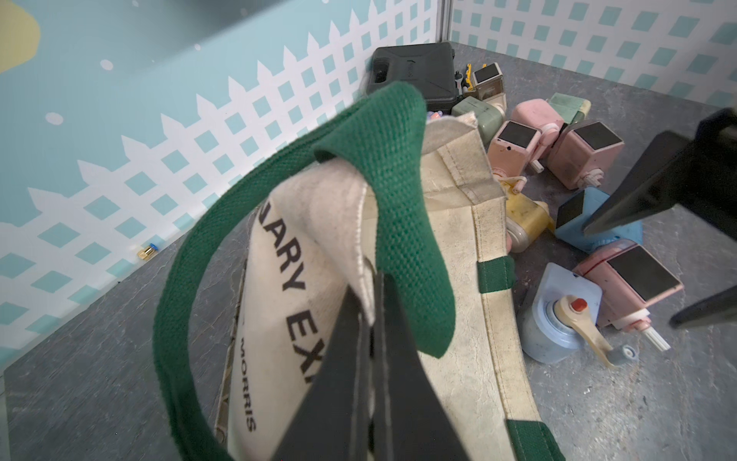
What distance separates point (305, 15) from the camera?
1.675 feet

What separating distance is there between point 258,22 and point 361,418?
59.2 centimetres

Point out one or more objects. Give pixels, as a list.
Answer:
- cream tote bag (271, 279)

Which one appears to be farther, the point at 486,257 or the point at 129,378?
the point at 129,378

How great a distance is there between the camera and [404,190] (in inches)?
3.37

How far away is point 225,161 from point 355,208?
52.4cm

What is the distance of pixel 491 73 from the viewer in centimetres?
49.3

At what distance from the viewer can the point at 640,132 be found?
0.513m

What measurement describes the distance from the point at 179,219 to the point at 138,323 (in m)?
0.179

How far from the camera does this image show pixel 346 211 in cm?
8.1

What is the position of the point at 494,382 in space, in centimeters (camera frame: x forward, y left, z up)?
(21.4, -10.8, -11.9)

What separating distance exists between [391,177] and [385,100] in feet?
0.084

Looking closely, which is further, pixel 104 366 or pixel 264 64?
pixel 264 64

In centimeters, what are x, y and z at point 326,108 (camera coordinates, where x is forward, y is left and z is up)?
(62.9, 9.4, 27.5)

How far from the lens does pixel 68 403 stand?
0.352 meters

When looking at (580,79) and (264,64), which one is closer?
(264,64)

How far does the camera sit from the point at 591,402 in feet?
0.943

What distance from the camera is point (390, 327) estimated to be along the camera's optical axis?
71 mm
